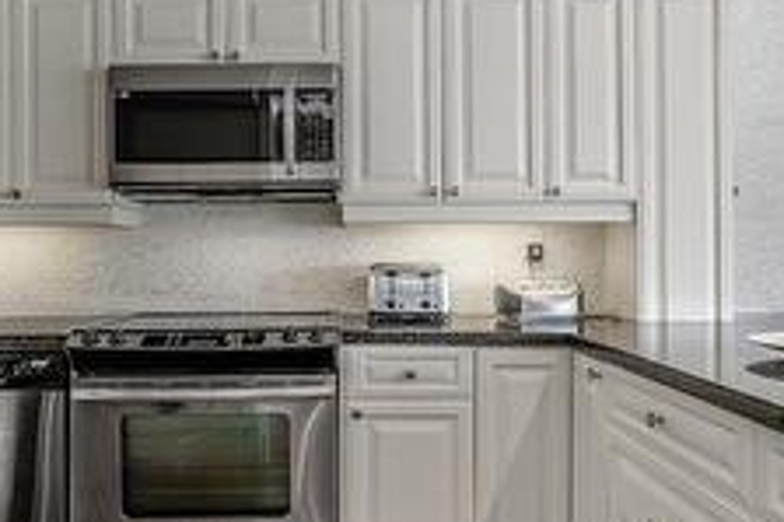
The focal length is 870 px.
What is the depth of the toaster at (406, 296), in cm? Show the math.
Endpoints: (366, 292), (448, 292)
True size ~ 28.6 cm
Size in pixels = 448 - 366 = 82 px
Depth = focal length * true size / size in pixels = 870 * 28.6 / 82 = 303.4 cm
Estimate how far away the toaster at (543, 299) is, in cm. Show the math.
Endpoints: (493, 301), (582, 301)
True size ~ 29.6 cm
Size in pixels = 582 - 493 = 89 px
Depth = focal length * true size / size in pixels = 870 * 29.6 / 89 = 289.3 cm
